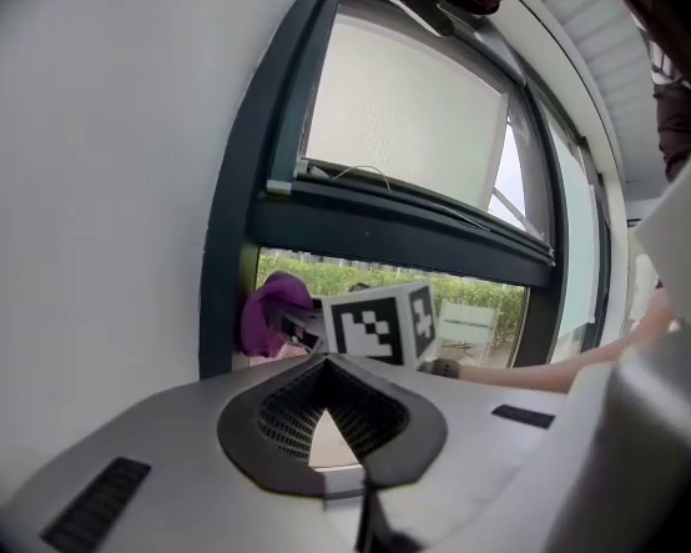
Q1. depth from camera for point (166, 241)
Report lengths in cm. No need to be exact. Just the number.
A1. 13

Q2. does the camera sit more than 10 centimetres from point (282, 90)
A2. yes

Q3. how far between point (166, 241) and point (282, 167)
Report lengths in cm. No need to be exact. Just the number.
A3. 17

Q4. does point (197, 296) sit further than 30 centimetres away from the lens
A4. no

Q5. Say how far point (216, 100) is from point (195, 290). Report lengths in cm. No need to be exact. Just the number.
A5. 22

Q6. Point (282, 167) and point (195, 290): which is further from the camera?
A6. point (282, 167)

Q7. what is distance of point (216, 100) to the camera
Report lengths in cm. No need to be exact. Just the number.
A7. 13

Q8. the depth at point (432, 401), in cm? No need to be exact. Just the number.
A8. 6

